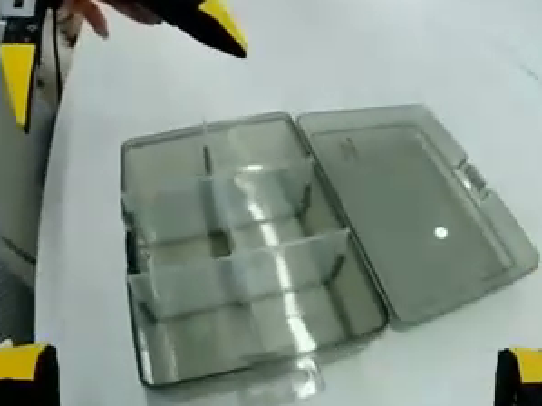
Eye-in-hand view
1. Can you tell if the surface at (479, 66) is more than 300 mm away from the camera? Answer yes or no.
yes
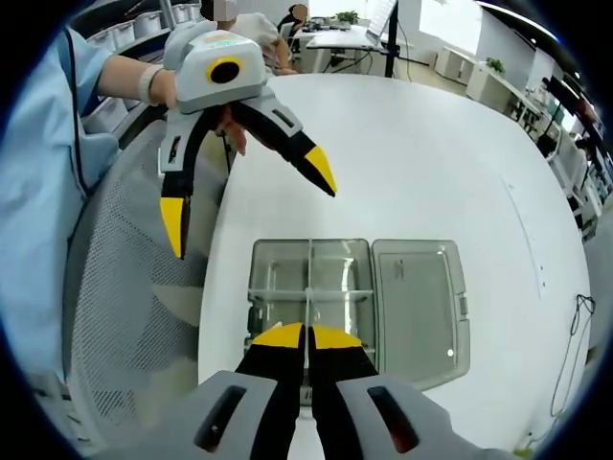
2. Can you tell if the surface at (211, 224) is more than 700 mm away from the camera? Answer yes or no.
no
